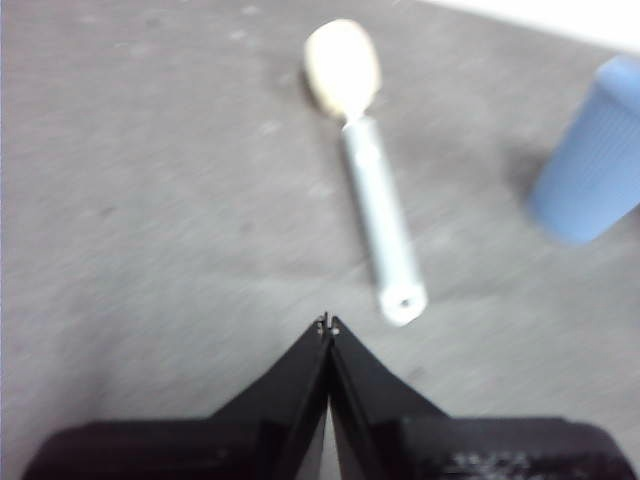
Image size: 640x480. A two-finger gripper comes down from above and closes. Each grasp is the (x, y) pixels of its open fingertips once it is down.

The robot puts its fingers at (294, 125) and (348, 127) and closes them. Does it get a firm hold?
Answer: No

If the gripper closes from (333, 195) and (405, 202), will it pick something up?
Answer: Yes

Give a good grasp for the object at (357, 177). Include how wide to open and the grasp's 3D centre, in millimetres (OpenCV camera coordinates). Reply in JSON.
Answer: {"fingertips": [[342, 199], [400, 206]], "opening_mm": 43, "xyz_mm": [30, -25, 304]}

